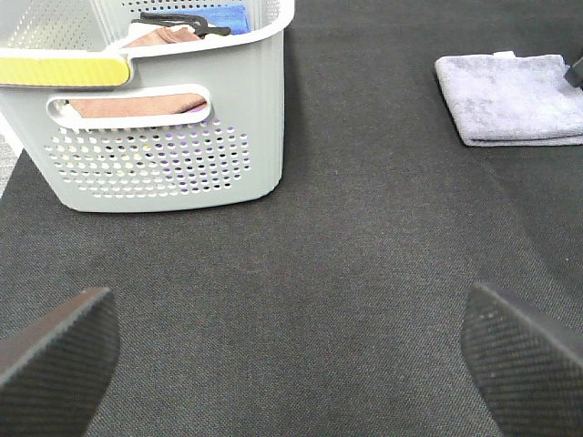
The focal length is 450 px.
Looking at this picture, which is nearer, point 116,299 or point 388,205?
point 116,299

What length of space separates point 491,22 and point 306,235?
1.489ft

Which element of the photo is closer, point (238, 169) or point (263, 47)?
point (263, 47)

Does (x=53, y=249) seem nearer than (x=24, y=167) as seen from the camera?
Yes

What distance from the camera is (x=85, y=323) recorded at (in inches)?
3.70

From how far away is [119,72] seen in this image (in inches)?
11.70

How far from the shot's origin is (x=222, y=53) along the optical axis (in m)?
0.30

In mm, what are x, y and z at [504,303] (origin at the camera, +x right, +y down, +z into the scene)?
(46, 23, 97)

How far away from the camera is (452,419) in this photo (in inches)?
12.59

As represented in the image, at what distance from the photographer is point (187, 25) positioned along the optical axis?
53.3 centimetres

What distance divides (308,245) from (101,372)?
0.32 metres

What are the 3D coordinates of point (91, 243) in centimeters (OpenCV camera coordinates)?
(-18.4, 4.2, 42.0)

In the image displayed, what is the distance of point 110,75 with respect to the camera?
0.30m

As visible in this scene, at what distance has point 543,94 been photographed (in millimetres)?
520

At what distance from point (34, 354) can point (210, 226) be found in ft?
1.16

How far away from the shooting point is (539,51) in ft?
1.96

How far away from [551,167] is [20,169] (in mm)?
560
